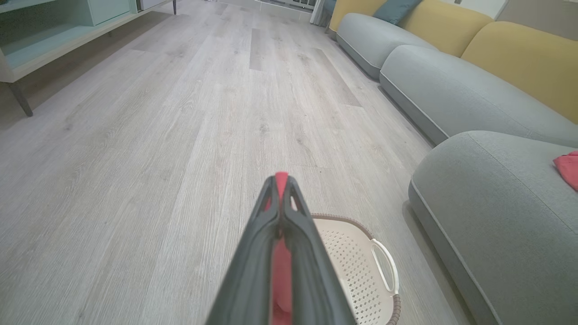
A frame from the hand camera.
Judging by depth only, is pixel (x=337, y=38) nearer to the viewer than the basket at pixel (x=361, y=266)? Return a boolean. False
How far apart are the basket at pixel (x=361, y=266) and pixel (x=194, y=55) in real space, point to point (mm)? About 1598 millimetres.
Let me check the distance from pixel (x=196, y=304) to pixel (x=419, y=131). Use mm. About 1431 millimetres.
What depth does the camera see pixel (x=309, y=184) at (mm)? About 813 millimetres.
How far does pixel (x=194, y=55) lie from the point of view of this shot (mm)? About 1507 millimetres.
Which object has the greater depth, pixel (x=196, y=304) or pixel (x=419, y=131)? Pixel (x=419, y=131).
What is the depth value of pixel (x=339, y=162) (mm)? About 952 millimetres.
